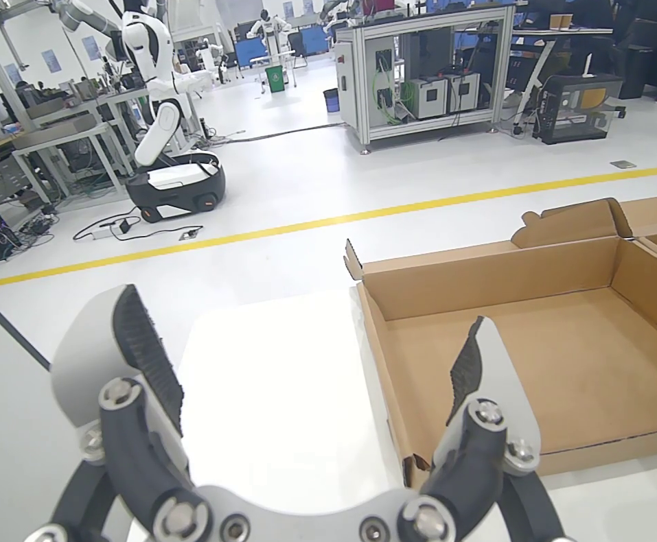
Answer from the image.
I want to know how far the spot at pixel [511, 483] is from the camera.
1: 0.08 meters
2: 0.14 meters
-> 1
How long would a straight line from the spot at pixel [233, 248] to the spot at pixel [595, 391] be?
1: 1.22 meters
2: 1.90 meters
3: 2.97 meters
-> 2
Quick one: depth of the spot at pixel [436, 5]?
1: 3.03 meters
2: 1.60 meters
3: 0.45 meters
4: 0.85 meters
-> 1
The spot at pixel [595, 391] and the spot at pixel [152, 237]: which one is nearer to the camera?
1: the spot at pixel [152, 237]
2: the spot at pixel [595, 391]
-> 2
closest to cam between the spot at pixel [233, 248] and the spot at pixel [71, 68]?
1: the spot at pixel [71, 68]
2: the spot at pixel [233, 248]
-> 2
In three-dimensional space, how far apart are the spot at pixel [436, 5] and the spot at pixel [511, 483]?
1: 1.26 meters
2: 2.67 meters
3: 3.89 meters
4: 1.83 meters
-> 3
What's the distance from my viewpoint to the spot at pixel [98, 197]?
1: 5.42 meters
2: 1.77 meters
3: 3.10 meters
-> 3
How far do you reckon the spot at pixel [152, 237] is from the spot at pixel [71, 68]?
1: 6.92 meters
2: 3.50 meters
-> 2
